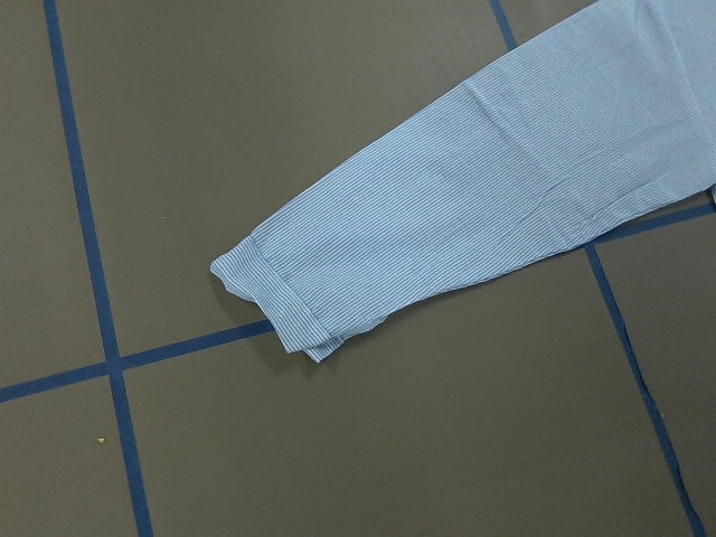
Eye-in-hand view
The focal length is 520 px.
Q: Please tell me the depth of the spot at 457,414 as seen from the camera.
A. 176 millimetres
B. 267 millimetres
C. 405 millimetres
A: C
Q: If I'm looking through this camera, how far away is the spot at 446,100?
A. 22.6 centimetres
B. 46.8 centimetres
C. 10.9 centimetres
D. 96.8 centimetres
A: B
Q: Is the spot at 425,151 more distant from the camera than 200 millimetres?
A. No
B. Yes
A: B
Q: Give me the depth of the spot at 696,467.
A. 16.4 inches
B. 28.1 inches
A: A
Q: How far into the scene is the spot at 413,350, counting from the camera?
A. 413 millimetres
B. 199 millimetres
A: A
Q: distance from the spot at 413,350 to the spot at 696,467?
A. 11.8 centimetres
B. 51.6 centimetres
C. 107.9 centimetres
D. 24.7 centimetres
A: D
